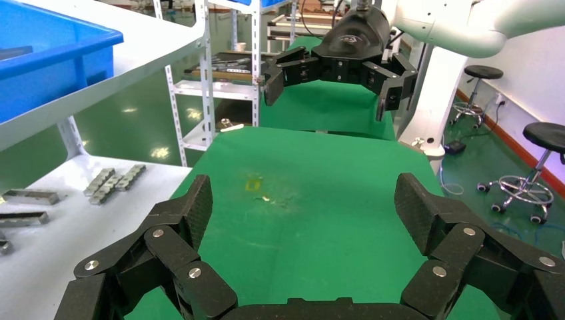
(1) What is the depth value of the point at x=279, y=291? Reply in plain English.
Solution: The depth is 0.436 m.
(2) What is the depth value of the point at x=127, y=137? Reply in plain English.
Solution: The depth is 2.414 m.
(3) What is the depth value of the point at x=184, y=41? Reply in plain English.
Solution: The depth is 0.653 m.
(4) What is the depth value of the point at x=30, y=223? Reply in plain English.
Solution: The depth is 0.646 m.
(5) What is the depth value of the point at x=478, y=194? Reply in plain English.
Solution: The depth is 2.184 m.
